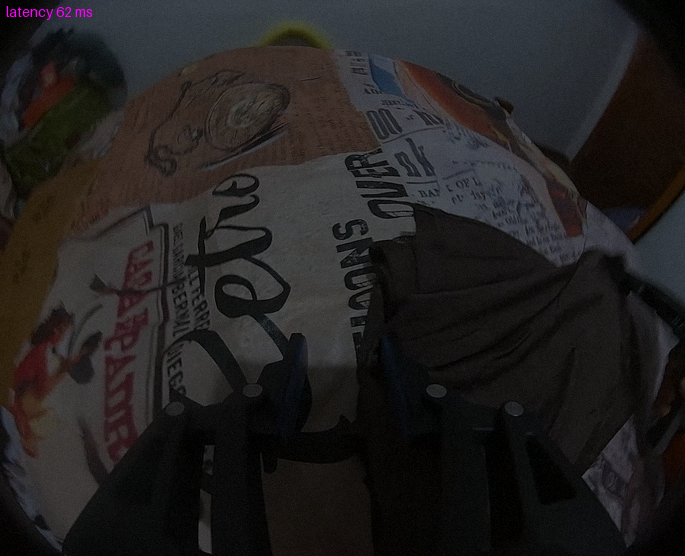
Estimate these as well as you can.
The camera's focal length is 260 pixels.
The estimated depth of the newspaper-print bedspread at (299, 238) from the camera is eighteen centimetres.
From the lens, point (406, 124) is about twenty-six centimetres away.
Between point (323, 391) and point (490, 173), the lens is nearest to point (323, 391).
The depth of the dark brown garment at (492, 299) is thirteen centimetres.
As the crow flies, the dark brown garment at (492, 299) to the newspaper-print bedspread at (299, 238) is thirteen centimetres.
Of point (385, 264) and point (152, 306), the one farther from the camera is point (152, 306).
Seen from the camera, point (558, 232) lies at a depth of eighteen centimetres.
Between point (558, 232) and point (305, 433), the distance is twenty-five centimetres.
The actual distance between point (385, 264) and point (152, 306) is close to nineteen centimetres.
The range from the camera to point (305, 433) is eleven centimetres.
